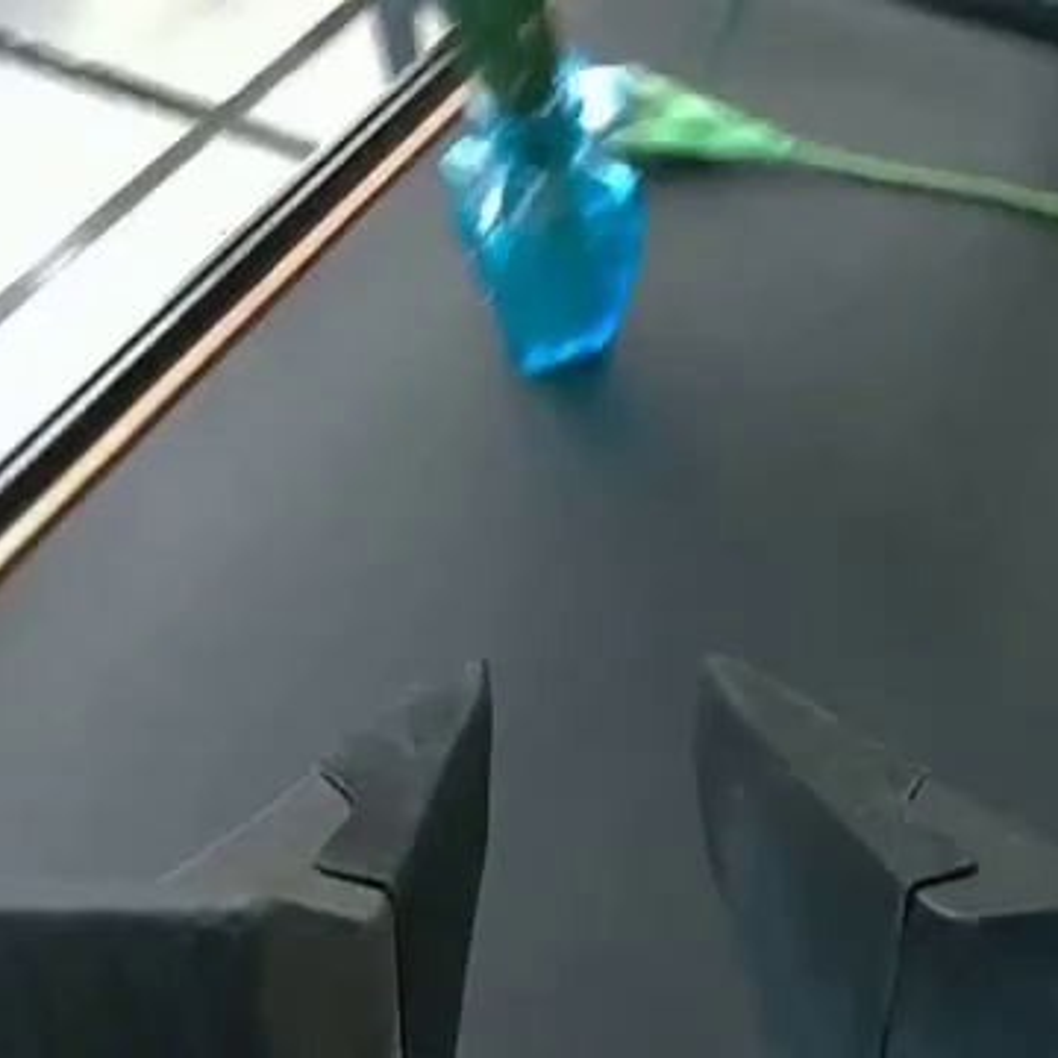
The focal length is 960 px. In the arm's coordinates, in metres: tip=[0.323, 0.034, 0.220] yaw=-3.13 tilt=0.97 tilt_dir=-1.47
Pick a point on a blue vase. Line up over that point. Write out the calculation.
Blue vase: pixel (545, 192)
Spot straight below the gripper: (641, 1019)
Offset right in the picture ≈ -0.015 m
Offset up in the picture ≈ 0.268 m
Picture right, in the arm's axes = (cos(yaw), sin(yaw)) = (cos(-3.13), sin(-3.13)) = (-1.000, -0.012)
Picture up, in the arm's axes = (-sin(yaw), cos(yaw)) = (0.012, -1.000)
Move = offset right × picture right + offset up × picture up = -0.015 × (-1.000, -0.012) + 0.268 × (0.012, -1.000) = (0.018, -0.268) m
Goal = tip + move = (0.323, 0.034) + (0.018, -0.268) = (0.341, -0.234) m
Length of the move = √(0.018² + (-0.268)²) = 0.269 m
Lined up already (within 0.02 m)? 0.269 ≥ 0.02, so no
